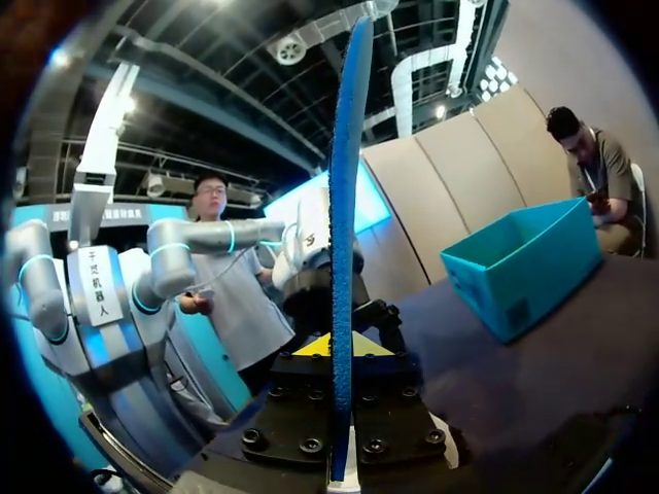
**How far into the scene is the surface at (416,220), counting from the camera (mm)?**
1897mm.

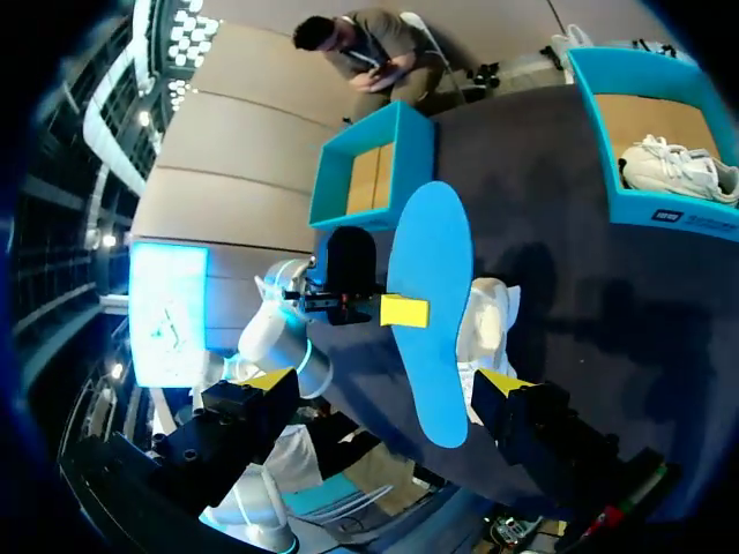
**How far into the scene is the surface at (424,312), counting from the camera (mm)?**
192mm.

